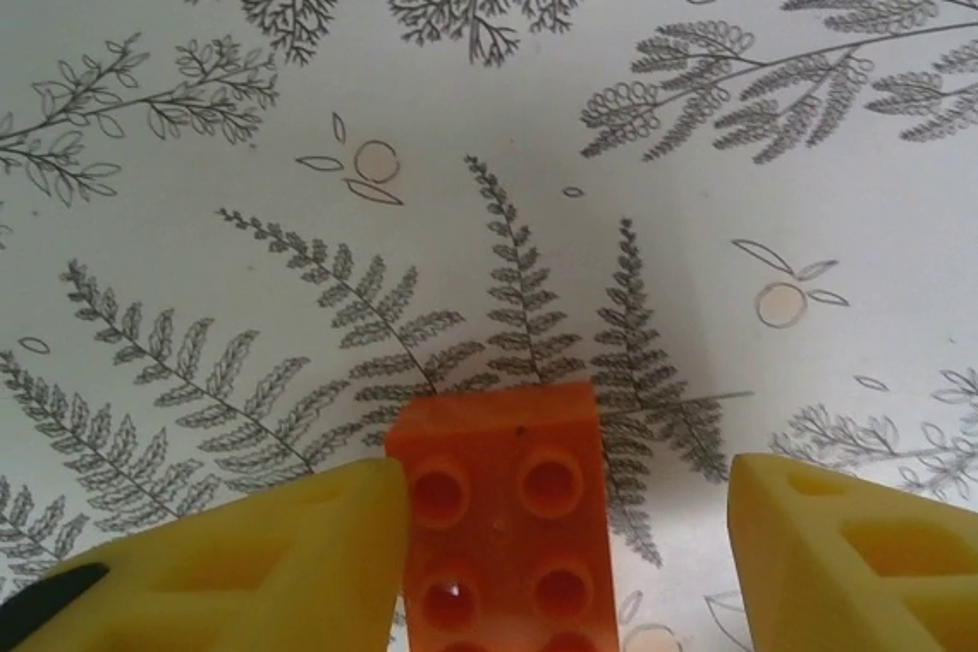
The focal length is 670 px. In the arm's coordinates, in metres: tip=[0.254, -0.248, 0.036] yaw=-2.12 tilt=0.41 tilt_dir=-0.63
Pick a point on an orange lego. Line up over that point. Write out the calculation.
Orange lego: at (501, 534)
Going straight down, the gripper lands at: (567, 477)
Offset right in the image ~ -0.010 m
Offset up in the image ~ -0.010 m
Image right, in the arm's axes = (cos(yaw), sin(yaw)) = (cos(-2.12), sin(-2.12)) = (-0.522, -0.853)
Image up, in the arm's axes = (-sin(yaw), cos(yaw)) = (0.853, -0.522)
Move = offset right * image right + offset up * image up = -0.010 * (-0.522, -0.853) + (-0.010) * (0.853, -0.522) = (-0.003, 0.014) m
Goal = tip + move = (0.254, -0.248) + (-0.003, 0.014) = (0.251, -0.234) m
Distance to move = sqrt((-0.003)**2 + 0.014**2) = 0.014 m
Lined up to begin with (within 0.02 m)? 0.014 < 0.02, so yes
